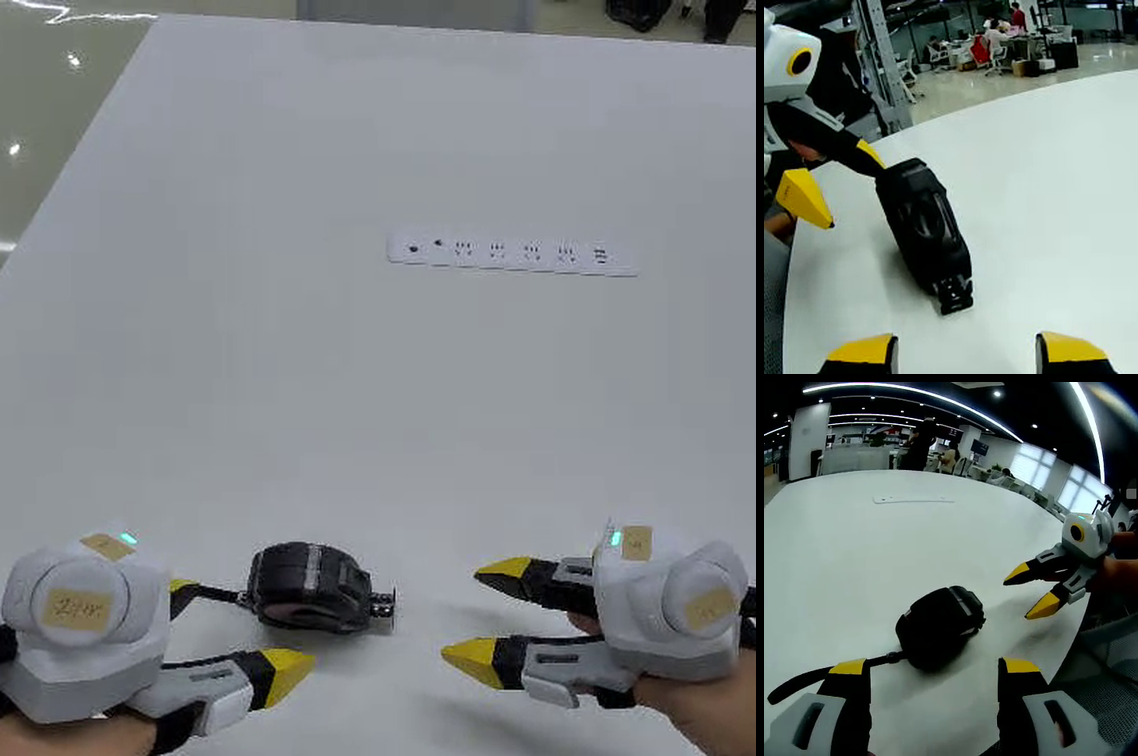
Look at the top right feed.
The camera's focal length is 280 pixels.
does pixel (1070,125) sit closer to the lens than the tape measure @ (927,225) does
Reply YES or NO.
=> NO
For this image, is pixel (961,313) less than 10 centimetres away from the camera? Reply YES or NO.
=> NO
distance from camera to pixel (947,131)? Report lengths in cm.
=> It's 51.4 centimetres away.
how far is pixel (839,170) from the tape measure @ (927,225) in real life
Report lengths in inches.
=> That's roughly 13.9 inches.
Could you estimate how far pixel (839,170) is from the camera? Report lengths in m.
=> The camera is 0.482 metres from pixel (839,170).
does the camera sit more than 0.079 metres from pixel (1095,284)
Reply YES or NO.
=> YES
